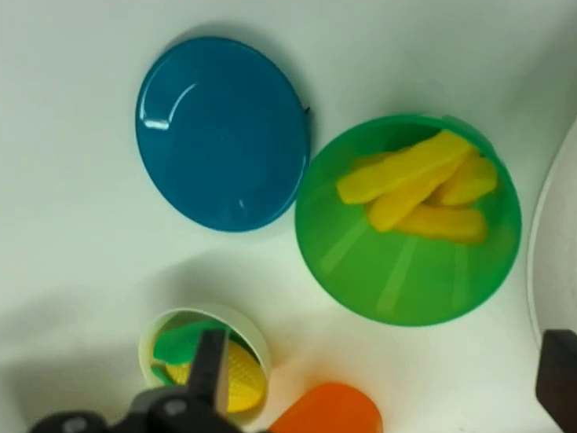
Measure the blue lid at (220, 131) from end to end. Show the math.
Real size: about 9.5 cm
Edge pixels: (172, 46), (272, 221)
Size in the image = sqrt((272 - 172)^2 + (221 - 46)^2) = 202 px
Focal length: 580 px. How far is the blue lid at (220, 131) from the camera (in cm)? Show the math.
Depth = focal length * real size / size in the image = 580 * 9.5 / 202 = 27.3 cm
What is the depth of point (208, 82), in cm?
27.4
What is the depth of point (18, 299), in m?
0.402
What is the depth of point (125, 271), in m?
0.354
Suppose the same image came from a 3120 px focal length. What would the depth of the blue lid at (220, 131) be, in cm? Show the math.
Depth = focal length * real size / size in the image = 3120 * 9.5 / 202 = 146.7 cm
